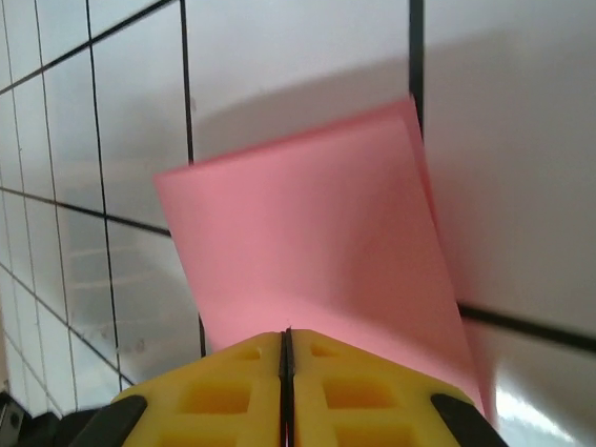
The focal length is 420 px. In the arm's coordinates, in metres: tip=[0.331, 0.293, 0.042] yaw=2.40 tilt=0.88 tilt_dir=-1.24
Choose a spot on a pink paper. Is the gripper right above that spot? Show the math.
Pink paper: at (305, 230)
Going straight down, the gripper lands at: (366, 317)
Gap right in the image ~ -0.020 m
Gap up in the image ~ 0.021 m
Image right, in the arm's axes = (cos(yaw), sin(yaw)) = (cos(2.40), sin(2.40)) = (-0.737, 0.675)
Image up, in the arm's axes = (-sin(yaw), cos(yaw)) = (-0.675, -0.737)
Move = gap right * image right + gap up * image up = -0.020 * (-0.737, 0.675) + 0.021 * (-0.675, -0.737) = (0.001, -0.029) m
New position = tip + move = (0.331, 0.293) + (0.001, -0.029) = (0.332, 0.264) m
Distance to move = sqrt(0.001**2 + (-0.029)**2) = 0.029 m
Lined up (within 0.02 m)? 0.029 >= 0.02, so no
